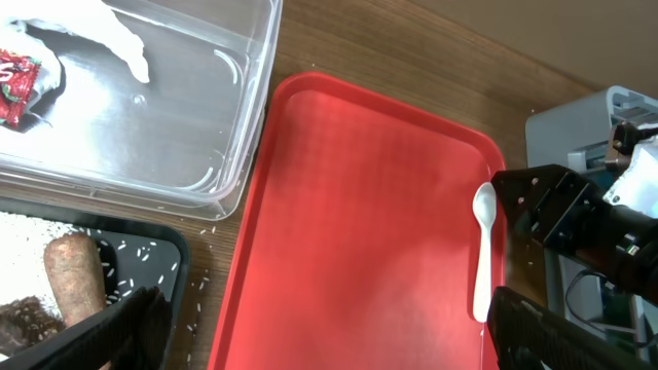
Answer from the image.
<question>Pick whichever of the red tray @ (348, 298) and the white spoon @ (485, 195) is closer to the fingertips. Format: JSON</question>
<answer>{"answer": "red tray"}</answer>
